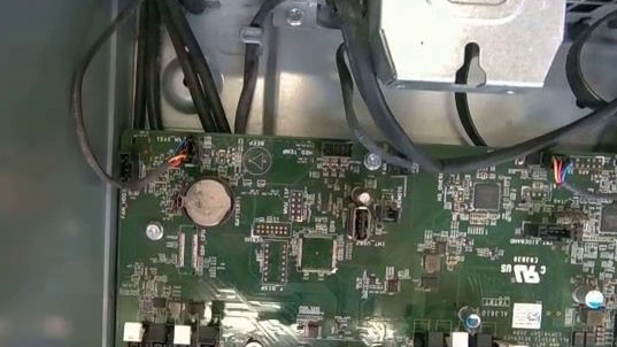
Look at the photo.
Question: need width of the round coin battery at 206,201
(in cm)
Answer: 2.1 cm.

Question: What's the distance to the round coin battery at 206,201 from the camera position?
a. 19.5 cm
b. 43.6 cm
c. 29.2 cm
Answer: a. 19.5 cm

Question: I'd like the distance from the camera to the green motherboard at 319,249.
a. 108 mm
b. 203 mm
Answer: b. 203 mm

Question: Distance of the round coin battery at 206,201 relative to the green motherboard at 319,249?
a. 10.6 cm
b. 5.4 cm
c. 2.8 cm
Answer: b. 5.4 cm

